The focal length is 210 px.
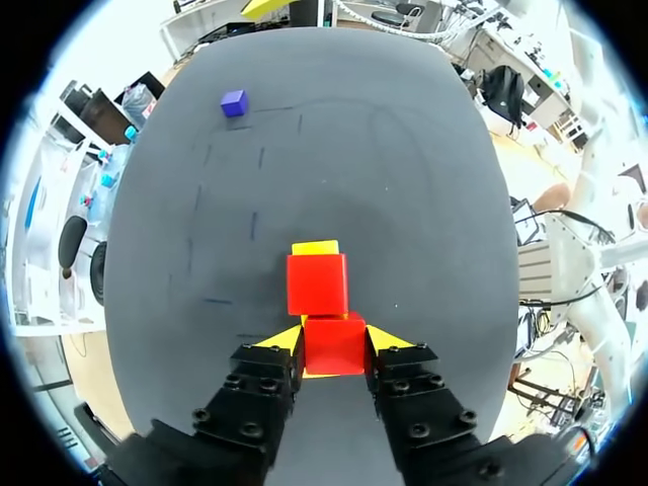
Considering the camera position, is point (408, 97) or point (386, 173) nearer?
point (386, 173)

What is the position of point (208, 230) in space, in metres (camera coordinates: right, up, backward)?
(-0.149, 0.020, -0.222)

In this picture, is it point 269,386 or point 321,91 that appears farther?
point 321,91

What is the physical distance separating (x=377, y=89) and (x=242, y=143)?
23.2cm

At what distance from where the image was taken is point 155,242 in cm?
21.4

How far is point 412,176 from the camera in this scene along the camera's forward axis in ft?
0.82

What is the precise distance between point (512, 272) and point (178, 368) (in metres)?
0.49

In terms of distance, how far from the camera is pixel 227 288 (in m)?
0.21

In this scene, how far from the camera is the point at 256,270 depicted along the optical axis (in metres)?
0.22

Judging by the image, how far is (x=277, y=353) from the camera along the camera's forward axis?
78 mm

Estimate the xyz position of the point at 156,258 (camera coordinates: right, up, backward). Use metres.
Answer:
(-0.235, -0.015, -0.211)

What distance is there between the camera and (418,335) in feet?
0.71

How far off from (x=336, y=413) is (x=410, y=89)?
19.82 inches

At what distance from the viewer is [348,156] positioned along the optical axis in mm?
249

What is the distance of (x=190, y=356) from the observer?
193mm

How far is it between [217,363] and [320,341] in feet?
0.62

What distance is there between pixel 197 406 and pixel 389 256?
1.047 ft

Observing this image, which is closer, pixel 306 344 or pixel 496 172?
pixel 306 344

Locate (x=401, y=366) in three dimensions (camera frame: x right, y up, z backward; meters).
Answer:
(0.026, -0.045, -0.070)

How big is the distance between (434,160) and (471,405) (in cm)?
36.7

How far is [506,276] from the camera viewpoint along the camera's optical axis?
235 mm

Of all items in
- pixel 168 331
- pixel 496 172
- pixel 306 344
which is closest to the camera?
pixel 306 344

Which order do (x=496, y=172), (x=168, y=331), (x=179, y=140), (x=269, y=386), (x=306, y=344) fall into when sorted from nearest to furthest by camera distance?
(x=269, y=386) → (x=306, y=344) → (x=168, y=331) → (x=179, y=140) → (x=496, y=172)
